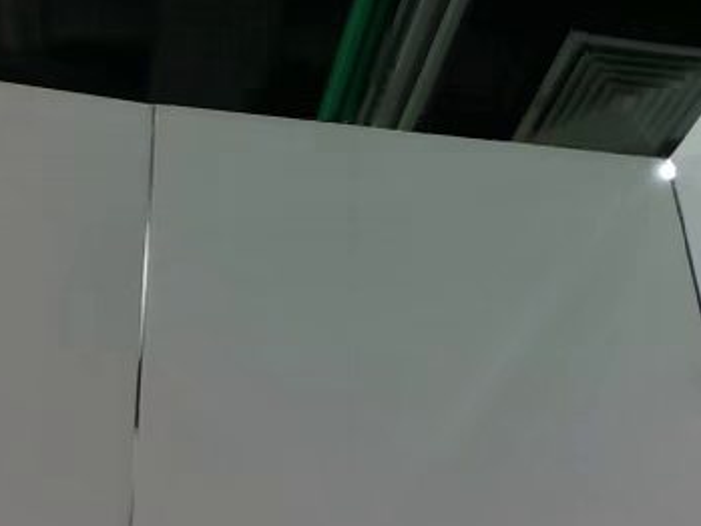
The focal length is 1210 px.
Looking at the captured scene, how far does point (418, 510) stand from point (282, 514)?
0.08 metres

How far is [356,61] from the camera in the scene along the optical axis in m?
2.76

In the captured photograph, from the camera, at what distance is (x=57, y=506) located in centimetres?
69.1

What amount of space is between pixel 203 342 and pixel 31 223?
0.444ft

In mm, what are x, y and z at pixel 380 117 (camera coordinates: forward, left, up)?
(2864, -70, 345)

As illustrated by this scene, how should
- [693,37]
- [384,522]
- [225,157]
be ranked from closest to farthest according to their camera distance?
[384,522] < [225,157] < [693,37]

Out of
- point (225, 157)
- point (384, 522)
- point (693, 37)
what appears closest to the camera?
point (384, 522)

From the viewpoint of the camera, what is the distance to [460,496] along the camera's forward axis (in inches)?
29.53

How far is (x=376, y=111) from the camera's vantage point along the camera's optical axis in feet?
9.39

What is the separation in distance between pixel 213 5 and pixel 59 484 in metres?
2.07

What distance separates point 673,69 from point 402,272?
224.6 centimetres

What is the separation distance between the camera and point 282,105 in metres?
2.95

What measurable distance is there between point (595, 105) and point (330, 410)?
7.799ft

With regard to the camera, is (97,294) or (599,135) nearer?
(97,294)

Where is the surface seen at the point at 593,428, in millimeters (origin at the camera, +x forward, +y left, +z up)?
(800, -160, -109)

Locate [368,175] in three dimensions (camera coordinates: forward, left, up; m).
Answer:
(0.865, -0.013, 0.062)

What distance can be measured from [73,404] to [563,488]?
11.93 inches

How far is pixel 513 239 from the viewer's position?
86.4 cm

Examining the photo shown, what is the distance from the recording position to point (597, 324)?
2.775 feet

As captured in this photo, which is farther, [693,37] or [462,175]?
[693,37]

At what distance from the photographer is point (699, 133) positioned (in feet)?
2.96

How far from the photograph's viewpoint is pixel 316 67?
111.56 inches
